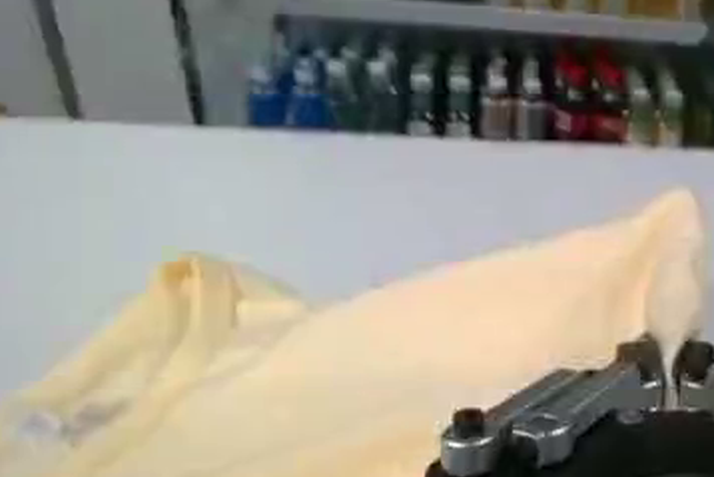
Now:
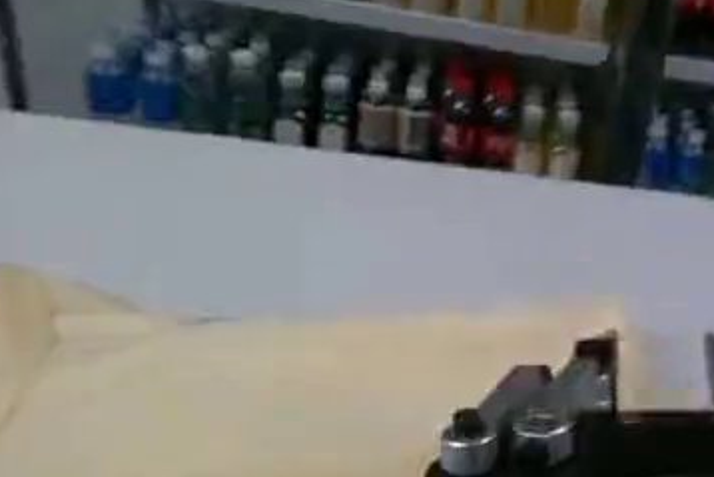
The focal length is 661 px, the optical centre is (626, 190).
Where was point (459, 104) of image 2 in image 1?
[572, 93]
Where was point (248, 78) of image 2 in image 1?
[381, 86]
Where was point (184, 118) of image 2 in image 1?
[330, 127]
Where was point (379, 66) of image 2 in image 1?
[493, 64]
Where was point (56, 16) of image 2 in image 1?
[222, 47]
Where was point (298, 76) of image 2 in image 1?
[425, 80]
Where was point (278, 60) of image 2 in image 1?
[405, 67]
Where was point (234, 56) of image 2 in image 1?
[369, 67]
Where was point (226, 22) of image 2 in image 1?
[359, 37]
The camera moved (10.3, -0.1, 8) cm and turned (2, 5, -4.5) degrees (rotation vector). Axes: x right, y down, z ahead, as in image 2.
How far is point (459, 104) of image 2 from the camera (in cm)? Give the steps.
Same point in image 1: (572, 93)
Lens distortion: small
Without the rotation = (572, 93) rotated by (-2, -5, 4.5) degrees = (521, 109)
Shift in x = 521 − 459 = 62 px
Pixels from centre = 521 − 626 = -105 px
Depth = (focal length × move right − pixels from centre × move ahead) ÷ shift = (661 × 10.3 − (-105) × 8) ÷ 62 = (6808.3 − (-840)) ÷ 62 = 7648.3 ÷ 62 = 123.4 cm
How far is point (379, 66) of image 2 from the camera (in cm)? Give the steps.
Same point in image 1: (493, 64)
Lens distortion: small
Without the rotation = (493, 64) rotated by (-2, -5, 4.5) degrees = (443, 73)
Shift in x = 443 − 379 = 64 px
Pixels from centre = 443 − 626 = -183 px
Depth = (focal length × move right − pixels from centre × move ahead) ÷ shift = (661 × 10.3 − (-183) × 8) ÷ 64 = (6808.3 − (-1464)) ÷ 64 = 8272.3 ÷ 64 = 129.3 cm
